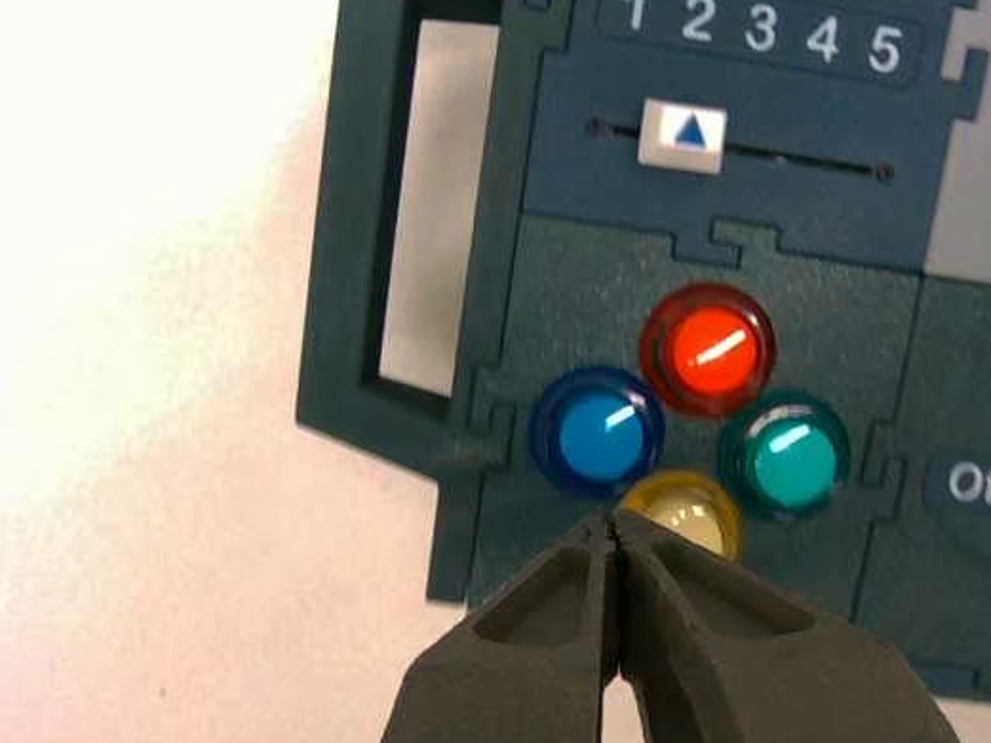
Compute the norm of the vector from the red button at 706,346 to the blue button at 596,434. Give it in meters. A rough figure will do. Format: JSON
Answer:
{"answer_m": 0.03}
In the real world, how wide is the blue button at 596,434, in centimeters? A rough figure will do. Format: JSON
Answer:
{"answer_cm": 3}
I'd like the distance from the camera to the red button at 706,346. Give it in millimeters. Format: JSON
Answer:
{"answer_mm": 194}
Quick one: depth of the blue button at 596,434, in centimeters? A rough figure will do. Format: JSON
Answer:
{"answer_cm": 20}
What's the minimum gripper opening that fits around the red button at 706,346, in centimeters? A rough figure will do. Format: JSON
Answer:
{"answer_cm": 3}
